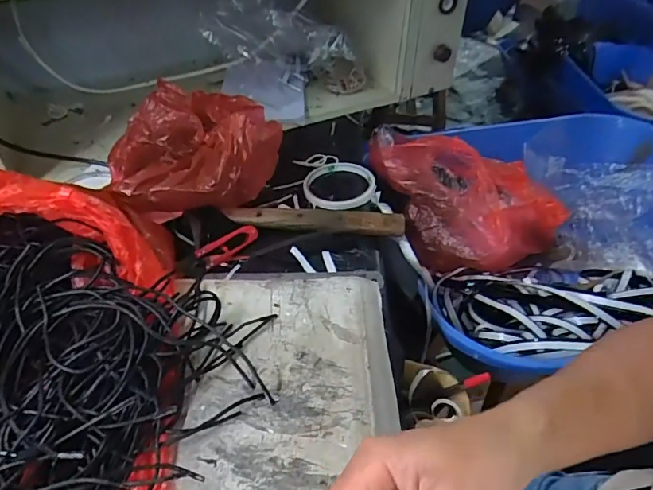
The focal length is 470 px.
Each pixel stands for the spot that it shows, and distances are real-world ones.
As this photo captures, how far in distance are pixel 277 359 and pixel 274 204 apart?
23.3 cm

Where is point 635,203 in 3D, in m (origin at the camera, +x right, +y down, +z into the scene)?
(0.455, -0.062, 0.686)

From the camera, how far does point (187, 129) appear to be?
57.8cm

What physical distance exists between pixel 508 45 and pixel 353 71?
1.881m

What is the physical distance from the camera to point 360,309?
40.2 cm

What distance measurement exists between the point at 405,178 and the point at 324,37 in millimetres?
245

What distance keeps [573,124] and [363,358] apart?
2.533ft

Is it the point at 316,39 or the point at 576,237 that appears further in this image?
the point at 576,237

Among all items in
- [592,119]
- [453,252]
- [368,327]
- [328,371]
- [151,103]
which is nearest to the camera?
[328,371]

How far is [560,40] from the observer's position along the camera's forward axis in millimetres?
1646

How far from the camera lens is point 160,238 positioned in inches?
17.65

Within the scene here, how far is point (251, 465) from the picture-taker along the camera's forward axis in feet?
0.993

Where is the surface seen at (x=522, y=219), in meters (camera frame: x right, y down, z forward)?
(0.304, -0.039, 0.721)

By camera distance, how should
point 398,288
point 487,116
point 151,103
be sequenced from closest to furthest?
1. point 398,288
2. point 151,103
3. point 487,116

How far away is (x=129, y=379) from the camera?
0.310 meters

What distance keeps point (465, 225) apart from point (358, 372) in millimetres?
378

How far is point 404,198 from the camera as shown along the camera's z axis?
0.712m

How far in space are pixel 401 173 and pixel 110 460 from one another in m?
0.539

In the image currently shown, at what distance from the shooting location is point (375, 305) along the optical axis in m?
0.412

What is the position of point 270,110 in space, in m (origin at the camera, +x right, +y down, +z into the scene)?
(-0.081, -0.195, 0.677)

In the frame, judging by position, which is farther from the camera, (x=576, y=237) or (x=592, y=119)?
(x=592, y=119)

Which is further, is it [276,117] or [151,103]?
[276,117]

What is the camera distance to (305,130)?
673 mm
